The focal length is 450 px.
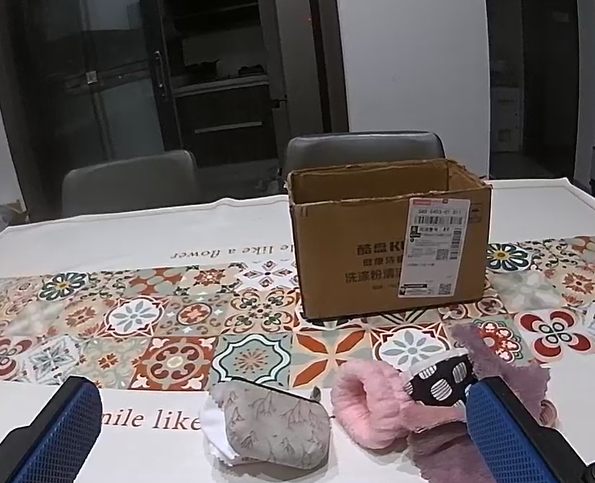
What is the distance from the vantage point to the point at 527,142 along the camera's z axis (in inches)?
135.35

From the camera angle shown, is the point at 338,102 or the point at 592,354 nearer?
the point at 592,354

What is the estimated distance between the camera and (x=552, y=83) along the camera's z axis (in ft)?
9.357

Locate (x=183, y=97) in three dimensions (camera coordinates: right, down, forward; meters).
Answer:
(-0.944, -1.207, 3.478)

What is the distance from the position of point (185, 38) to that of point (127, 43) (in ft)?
6.999

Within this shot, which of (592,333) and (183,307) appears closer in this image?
(592,333)

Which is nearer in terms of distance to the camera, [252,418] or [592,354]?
[252,418]

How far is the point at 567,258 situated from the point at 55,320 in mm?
783

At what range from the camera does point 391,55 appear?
1.543 meters

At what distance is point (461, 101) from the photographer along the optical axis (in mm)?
1601

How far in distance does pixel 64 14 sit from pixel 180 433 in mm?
1914

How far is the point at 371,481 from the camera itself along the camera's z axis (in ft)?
1.055

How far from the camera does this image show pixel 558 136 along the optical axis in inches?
113.79

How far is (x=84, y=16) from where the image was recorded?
1.589 meters

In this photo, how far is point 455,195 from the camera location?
46.6cm

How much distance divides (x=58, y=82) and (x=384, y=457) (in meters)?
2.019

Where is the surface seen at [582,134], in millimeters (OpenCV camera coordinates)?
(1924, -731, 2492)

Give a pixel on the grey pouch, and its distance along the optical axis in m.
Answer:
[271, 424], 0.344 m
